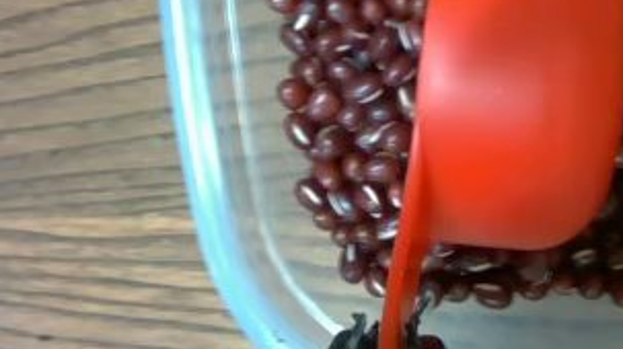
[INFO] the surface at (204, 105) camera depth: 0.194 m
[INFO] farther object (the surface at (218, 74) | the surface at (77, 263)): The surface at (77, 263)
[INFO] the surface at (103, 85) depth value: 0.212 m
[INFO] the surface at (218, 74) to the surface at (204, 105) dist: 0.010 m
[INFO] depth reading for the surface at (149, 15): 0.201 m
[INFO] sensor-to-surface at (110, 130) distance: 0.215 m
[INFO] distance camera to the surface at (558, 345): 0.177 m
